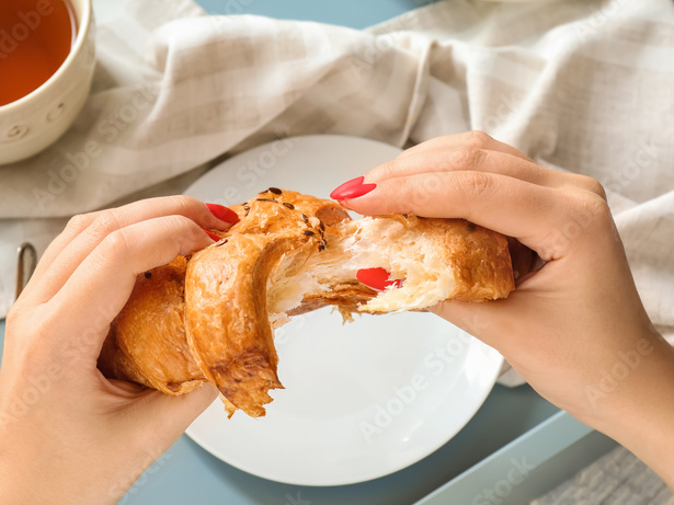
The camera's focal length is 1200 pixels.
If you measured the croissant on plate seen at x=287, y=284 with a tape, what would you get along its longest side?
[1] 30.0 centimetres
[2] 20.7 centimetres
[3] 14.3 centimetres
3
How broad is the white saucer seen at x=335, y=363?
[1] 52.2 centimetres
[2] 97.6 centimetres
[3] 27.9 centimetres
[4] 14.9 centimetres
4
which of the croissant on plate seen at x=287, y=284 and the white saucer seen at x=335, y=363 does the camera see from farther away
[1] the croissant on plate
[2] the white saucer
2
